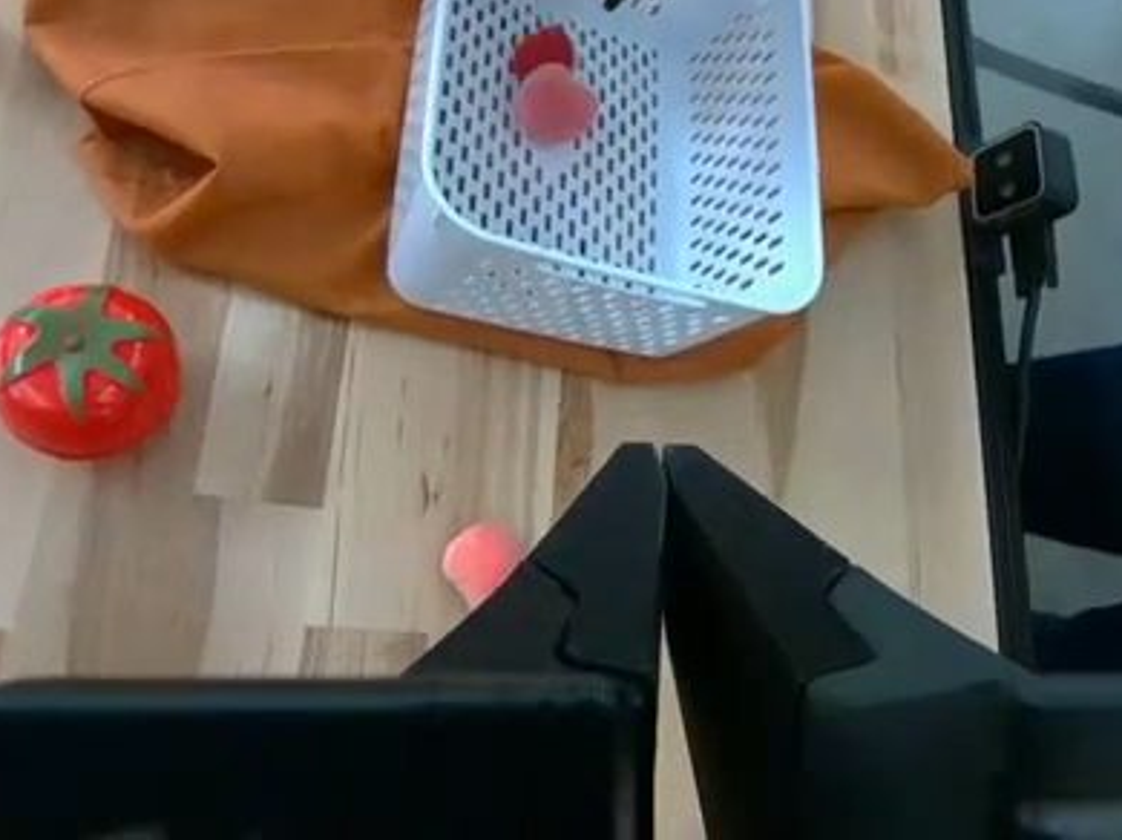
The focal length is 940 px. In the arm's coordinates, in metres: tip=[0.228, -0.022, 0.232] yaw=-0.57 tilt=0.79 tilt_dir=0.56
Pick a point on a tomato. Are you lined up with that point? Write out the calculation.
Tomato: pixel (81, 355)
Where the gripper would land if it went straight down: (345, 610)
Gap right in the image: about -0.090 m
Gap up in the image: about 0.068 m
Image right, in the arm's axes = (cos(yaw), sin(yaw)) = (cos(-0.57), sin(-0.57)) = (0.842, -0.540)
Image up, in the arm's axes = (-sin(yaw), cos(yaw)) = (0.540, 0.842)
Move = gap right * image right + gap up * image up = -0.090 * (0.842, -0.540) + 0.068 * (0.540, 0.842) = (-0.039, 0.106) m
Goal = tip + move = (0.228, -0.022) + (-0.039, 0.106) = (0.189, 0.084) m
Distance to move = sqrt((-0.039)^2 + 0.106^2) = 0.113 m
Lined up (within 0.02 m)? 0.113 >= 0.02, so no
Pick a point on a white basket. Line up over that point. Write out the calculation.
White basket: pixel (625, 240)
Where the gripper would land if it went straight down: (345, 610)
Gap right in the image: about 0.106 m
Gap up in the image: about 0.157 m
Image right, in the arm's axes = (cos(yaw), sin(yaw)) = (cos(-0.57), sin(-0.57)) = (0.842, -0.540)
Image up, in the arm's axes = (-sin(yaw), cos(yaw)) = (0.540, 0.842)
Move = gap right * image right + gap up * image up = 0.106 * (0.842, -0.540) + 0.157 * (0.540, 0.842) = (0.174, 0.075) m
Goal = tip + move = (0.228, -0.022) + (0.174, 0.075) = (0.402, 0.053) m
Distance to move = sqrt(0.174^2 + 0.075^2) = 0.189 m
Lined up before moving (within 0.02 m)? 0.189 >= 0.02, so no
